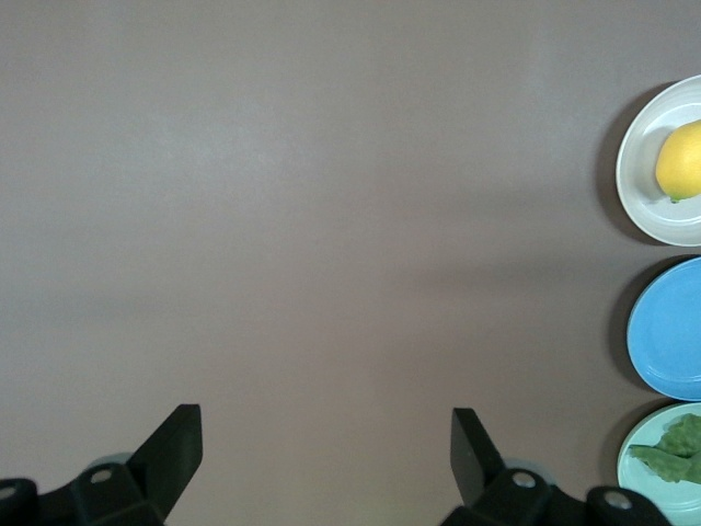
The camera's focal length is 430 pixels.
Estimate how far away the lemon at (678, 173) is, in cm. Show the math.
Actual size ≈ 8.1 cm
Opposite edges: (678, 128), (678, 201)
Apparent size = 201 - 128 = 73 px
Distance from the camera = focal length * actual size / apparent size = 430 * 8.1 / 73 = 47.7 cm
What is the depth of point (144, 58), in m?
0.512
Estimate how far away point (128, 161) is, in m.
0.539
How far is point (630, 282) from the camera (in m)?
0.551
